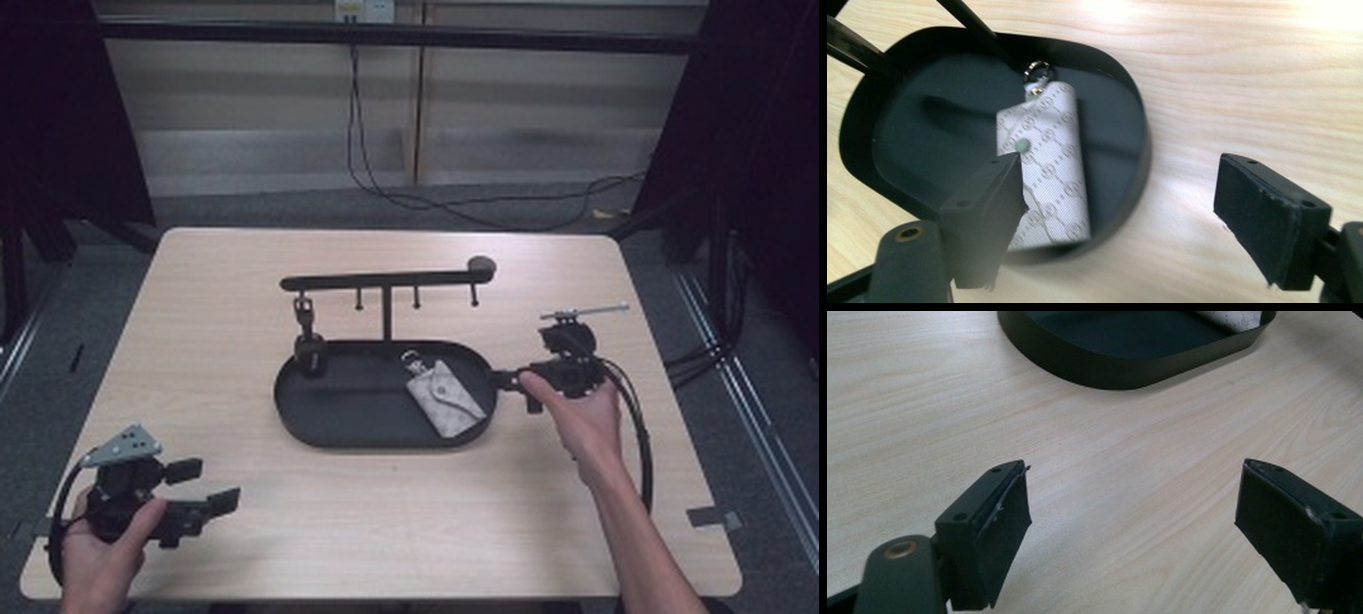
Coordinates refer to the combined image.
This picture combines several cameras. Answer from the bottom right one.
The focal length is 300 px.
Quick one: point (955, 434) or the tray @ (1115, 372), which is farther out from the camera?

tray @ (1115, 372)

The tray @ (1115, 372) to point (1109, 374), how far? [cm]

0.4

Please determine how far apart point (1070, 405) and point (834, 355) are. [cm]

13.1

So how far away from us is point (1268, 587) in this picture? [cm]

16.8

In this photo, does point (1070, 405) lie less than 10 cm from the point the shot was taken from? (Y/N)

N.

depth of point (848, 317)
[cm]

18.2

